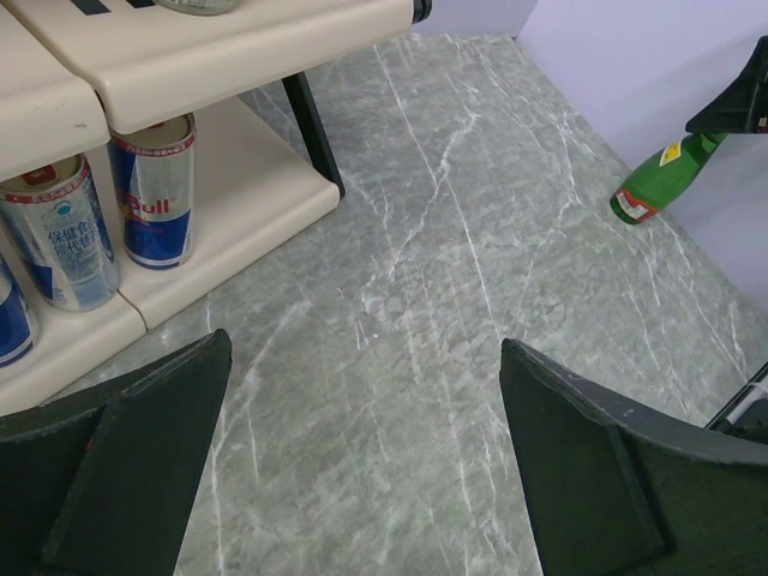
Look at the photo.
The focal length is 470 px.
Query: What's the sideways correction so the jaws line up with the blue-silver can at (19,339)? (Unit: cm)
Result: Left 23.0 cm.
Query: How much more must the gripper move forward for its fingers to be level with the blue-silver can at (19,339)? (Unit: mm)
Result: 83 mm.
